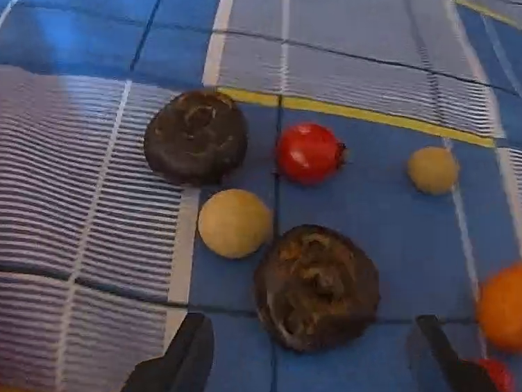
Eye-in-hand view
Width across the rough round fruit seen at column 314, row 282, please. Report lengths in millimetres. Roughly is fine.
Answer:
46 mm
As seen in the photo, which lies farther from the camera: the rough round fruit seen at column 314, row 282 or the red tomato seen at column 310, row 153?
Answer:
the red tomato
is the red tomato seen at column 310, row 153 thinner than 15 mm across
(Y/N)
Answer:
N
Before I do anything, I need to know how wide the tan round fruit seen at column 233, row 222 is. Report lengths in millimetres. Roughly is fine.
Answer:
26 mm
